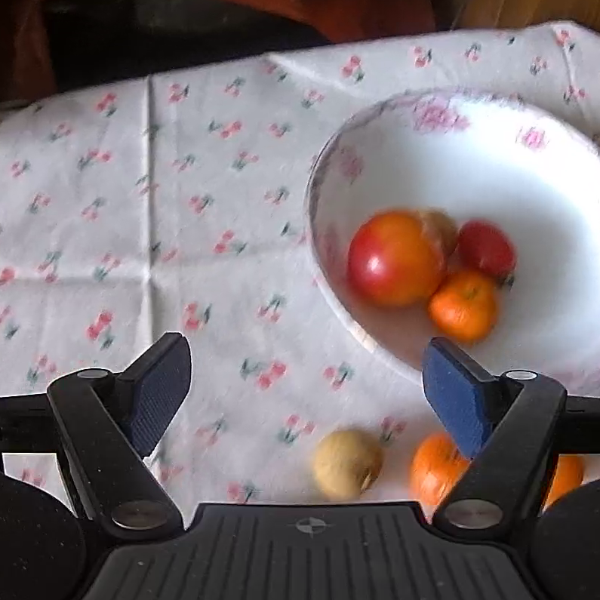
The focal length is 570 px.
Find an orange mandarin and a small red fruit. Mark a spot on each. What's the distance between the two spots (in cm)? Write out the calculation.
Orange mandarin: at (434, 467), depth ≈ 19.8 cm
Small red fruit: at (487, 248), depth ≈ 25.5 cm
Offset in the image plane ≈ 8.9 cm
Depth offset = 25.5 − 19.8 = 5.7 cm
Distance = √(offset in the image plane² + depth offset²) = √(8.9² + 5.7²) = 10.6 cm
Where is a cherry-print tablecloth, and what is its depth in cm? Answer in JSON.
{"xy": [47, 236], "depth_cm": 27.4}
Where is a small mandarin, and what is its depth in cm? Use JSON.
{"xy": [463, 305], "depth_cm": 23.5}
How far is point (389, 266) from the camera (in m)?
0.230
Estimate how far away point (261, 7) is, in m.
0.359
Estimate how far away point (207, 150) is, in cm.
31.7
